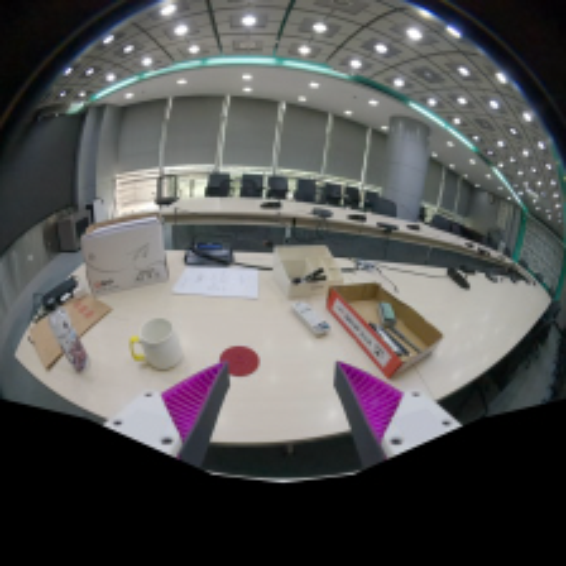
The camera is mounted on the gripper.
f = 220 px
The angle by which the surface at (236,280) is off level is 1 degree.
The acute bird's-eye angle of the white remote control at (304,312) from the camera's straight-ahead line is 33 degrees.
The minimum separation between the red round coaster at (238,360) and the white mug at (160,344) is 88 millimeters.
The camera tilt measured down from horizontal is 29 degrees.
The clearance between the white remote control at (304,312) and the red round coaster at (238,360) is 163 millimeters.
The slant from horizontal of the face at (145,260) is 88 degrees.
